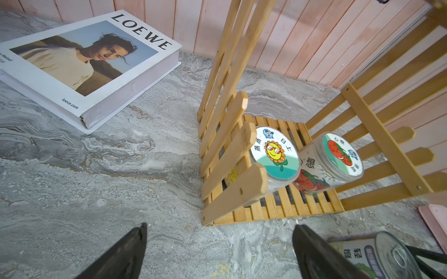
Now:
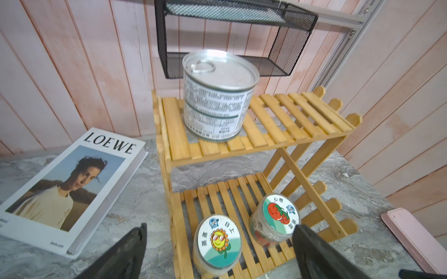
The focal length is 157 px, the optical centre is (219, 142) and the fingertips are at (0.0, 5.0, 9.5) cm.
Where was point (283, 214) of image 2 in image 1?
[345, 156]
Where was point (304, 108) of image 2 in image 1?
out of view
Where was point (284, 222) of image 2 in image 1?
[346, 163]
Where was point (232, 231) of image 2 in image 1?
[289, 150]
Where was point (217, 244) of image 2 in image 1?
[272, 155]
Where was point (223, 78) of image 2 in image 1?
out of view
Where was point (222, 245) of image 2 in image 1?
[278, 157]
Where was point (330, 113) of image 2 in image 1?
out of view
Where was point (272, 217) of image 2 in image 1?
[332, 153]
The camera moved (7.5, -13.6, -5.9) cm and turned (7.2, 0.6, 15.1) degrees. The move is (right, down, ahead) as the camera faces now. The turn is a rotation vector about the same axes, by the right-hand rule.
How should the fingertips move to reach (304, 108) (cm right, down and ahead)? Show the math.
Match in image 1: out of view, so can't triangulate
Depth ≈ 25.6 cm
Right of the camera ≈ 13.8 cm
Down from the camera ≈ -5.2 cm
Offset = (right, down, depth) − fingertips = (13.8, -5.2, 25.6) − (0.0, 5.0, 9.5) = (13.8, -10.2, 16.1) cm
Between the fingers? no
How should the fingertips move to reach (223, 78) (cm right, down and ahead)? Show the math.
Match in image 1: out of view, so can't triangulate
Depth ≈ 13.7 cm
Right of the camera ≈ 0.3 cm
Down from the camera ≈ -5.2 cm
Offset = (right, down, depth) − fingertips = (0.3, -5.2, 13.7) − (0.0, 5.0, 9.5) = (0.3, -10.2, 4.2) cm
Between the fingers? no
